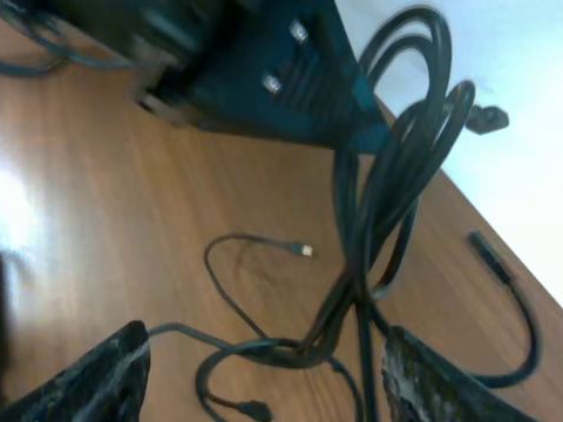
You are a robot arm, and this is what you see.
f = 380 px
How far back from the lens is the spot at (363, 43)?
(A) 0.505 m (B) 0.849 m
B
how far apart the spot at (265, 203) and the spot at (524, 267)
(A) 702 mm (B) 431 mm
B
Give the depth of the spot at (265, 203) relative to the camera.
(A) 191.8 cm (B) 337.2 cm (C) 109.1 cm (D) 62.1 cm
D
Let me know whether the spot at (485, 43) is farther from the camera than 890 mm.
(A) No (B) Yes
A
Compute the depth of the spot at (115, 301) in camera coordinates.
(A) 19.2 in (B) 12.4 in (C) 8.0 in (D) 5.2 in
A
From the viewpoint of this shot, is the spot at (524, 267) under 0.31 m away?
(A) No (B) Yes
A
